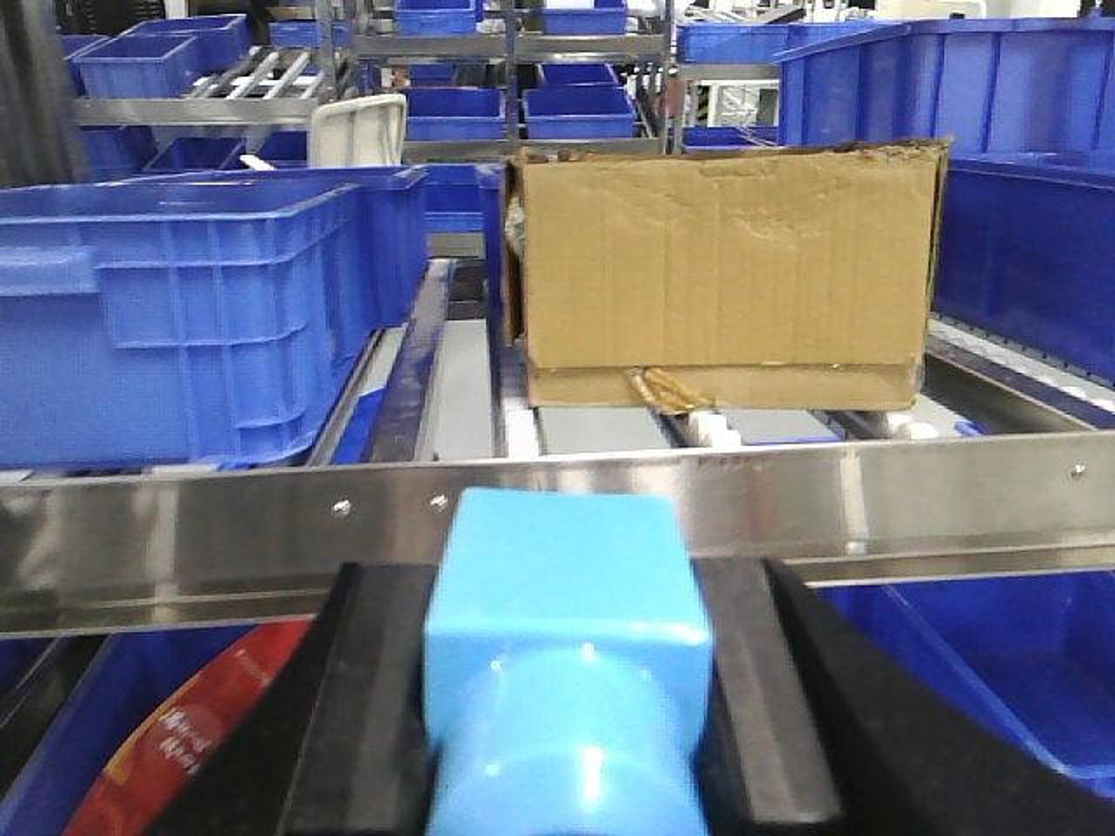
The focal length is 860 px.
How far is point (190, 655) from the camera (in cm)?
112.7
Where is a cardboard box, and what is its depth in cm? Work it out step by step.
Pixel: (723, 269)
Endpoints: (506, 277), (932, 277)
Size in the image = 932 − 506 = 426 px
Physical size ≈ 32.4 cm
Depth = focal length × physical size ÷ size in the image = 860 × 32.4 ÷ 426 = 65.4 cm
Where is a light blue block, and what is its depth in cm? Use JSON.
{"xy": [561, 577], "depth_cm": 9.4}
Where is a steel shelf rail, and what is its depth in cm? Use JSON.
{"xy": [906, 505], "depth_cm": 56.2}
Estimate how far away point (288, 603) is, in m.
0.531
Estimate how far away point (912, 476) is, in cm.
55.6
